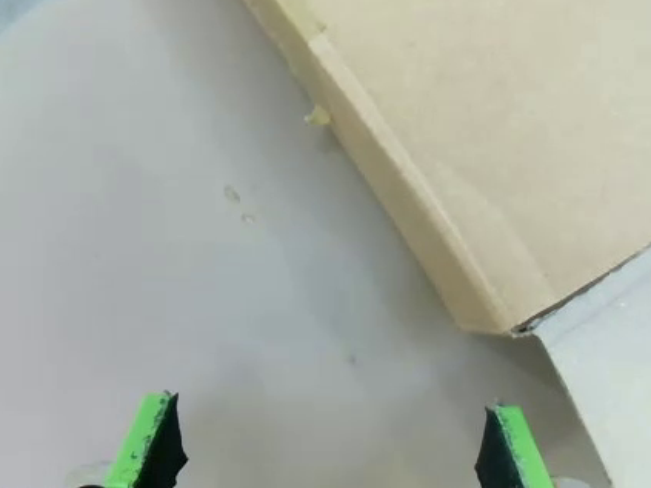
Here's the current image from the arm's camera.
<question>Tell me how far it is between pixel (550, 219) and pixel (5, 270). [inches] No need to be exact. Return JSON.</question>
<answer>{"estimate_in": 10}</answer>
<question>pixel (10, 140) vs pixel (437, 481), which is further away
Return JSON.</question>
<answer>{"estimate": "pixel (10, 140)"}</answer>
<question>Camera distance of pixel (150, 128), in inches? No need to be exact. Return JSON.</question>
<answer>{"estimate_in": 10}</answer>
